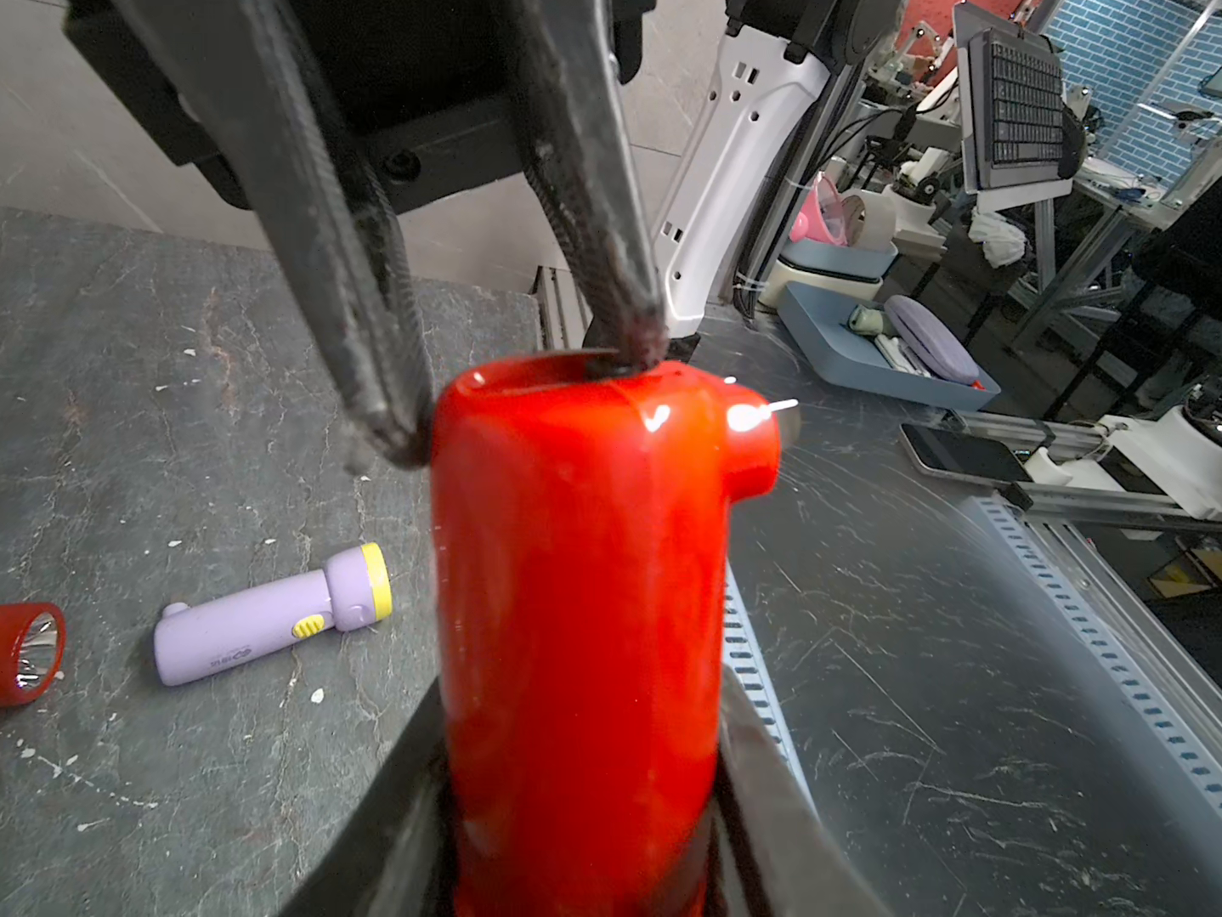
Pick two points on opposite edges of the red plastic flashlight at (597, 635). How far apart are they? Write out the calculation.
Physical size ≈ 3.3 cm
Opposite edges: (439, 635), (721, 635)
Apparent size = 721 − 439 = 282 px
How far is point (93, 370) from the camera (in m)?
0.466
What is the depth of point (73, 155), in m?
0.622
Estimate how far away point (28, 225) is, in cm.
58.0
